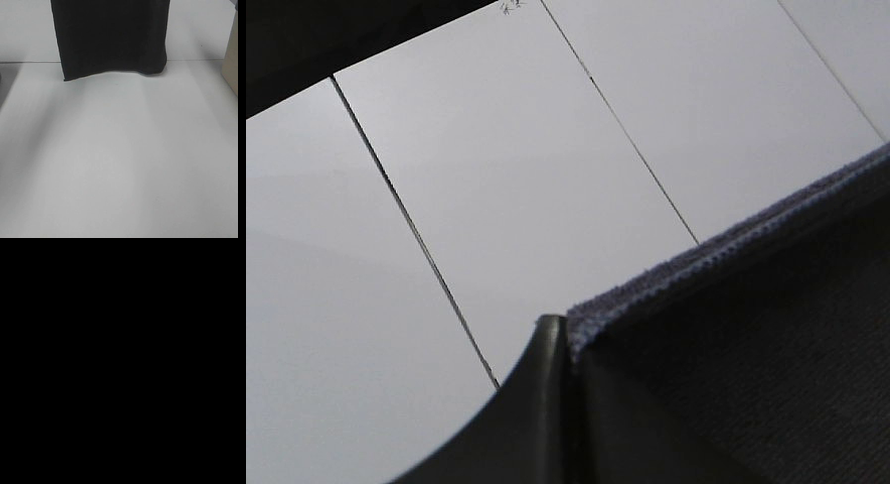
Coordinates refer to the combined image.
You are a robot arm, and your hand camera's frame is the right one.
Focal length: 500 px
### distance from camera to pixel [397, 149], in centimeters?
around 86.1 cm

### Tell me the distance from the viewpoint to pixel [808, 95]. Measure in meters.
around 0.920 m

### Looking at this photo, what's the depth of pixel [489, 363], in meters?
around 0.780 m

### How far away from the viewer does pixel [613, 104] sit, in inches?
around 35.5 in

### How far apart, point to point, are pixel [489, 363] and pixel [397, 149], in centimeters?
around 39.4 cm

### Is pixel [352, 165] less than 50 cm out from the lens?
nope

